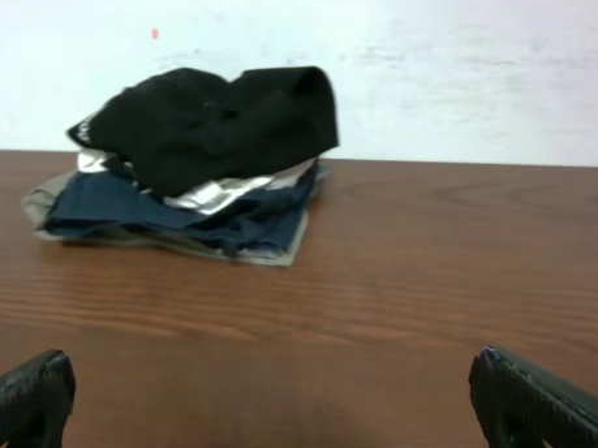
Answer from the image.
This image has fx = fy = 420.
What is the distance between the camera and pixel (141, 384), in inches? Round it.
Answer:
11in
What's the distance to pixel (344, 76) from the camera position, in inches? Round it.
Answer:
22in
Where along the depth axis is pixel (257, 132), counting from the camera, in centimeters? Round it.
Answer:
36cm
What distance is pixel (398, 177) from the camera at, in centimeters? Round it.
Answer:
58cm
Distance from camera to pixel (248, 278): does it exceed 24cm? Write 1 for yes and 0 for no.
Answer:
1
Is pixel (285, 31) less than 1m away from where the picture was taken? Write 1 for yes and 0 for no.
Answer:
1
